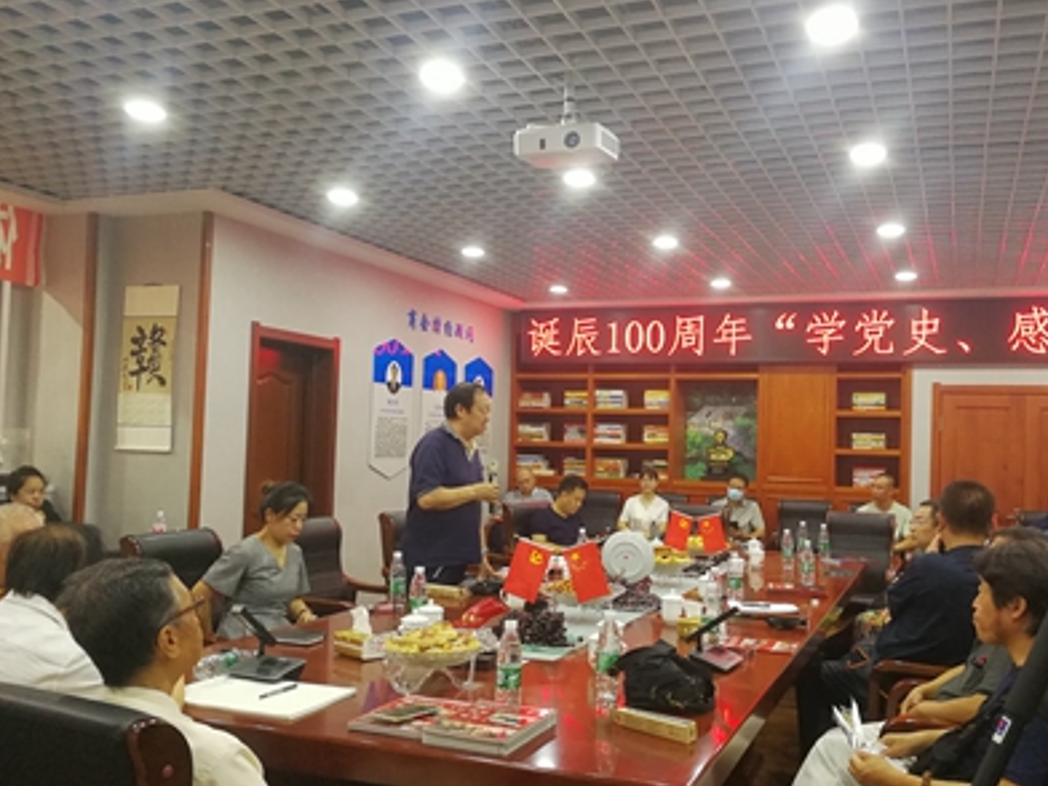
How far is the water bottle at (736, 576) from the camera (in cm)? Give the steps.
Edge pixels: (735, 551), (736, 601)
Real size ≈ 21.9 cm
Size in the image = √((736 − 735)² + (601 − 551)²) = 50 px
Focal length ≈ 940 px
Depth = focal length × real size / size in the image = 940 × 21.9 / 50 = 411.7 cm
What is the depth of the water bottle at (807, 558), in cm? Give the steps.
Edge pixels: (805, 522), (805, 587)
Real size ≈ 33.4 cm
Size in the image = 587 − 522 = 65 px
Depth = focal length × real size / size in the image = 940 × 33.4 / 65 = 483.0 cm
